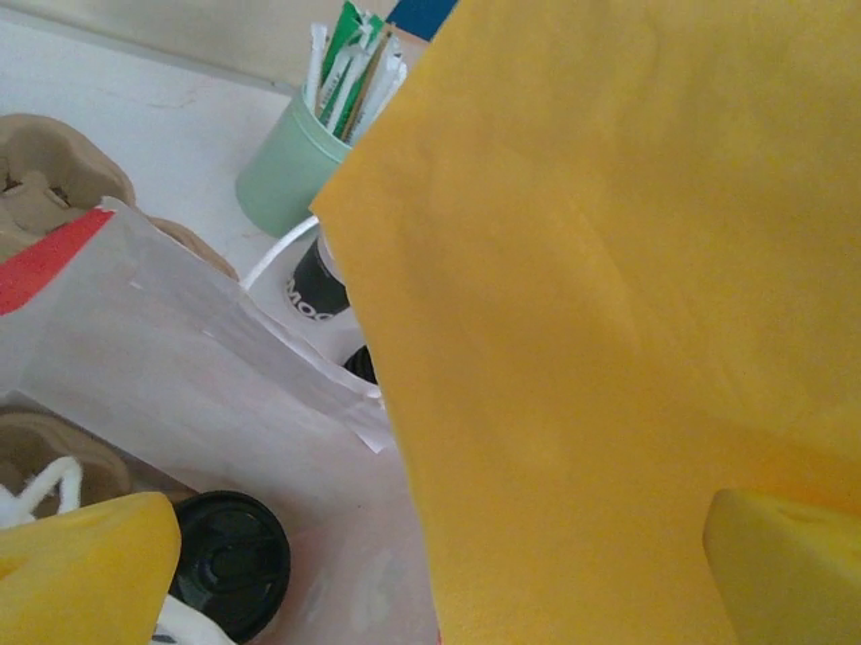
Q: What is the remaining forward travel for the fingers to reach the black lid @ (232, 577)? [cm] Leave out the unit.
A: 13.8
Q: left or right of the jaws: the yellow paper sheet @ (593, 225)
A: right
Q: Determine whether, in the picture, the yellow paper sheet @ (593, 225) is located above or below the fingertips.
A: Above.
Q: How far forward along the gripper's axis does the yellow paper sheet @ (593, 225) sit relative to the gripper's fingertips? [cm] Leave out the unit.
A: 6.2
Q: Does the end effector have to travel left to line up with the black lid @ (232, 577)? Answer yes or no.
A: Yes.
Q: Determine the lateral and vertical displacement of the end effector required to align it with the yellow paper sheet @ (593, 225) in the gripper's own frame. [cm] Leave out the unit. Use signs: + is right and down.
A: (3.9, -3.6)
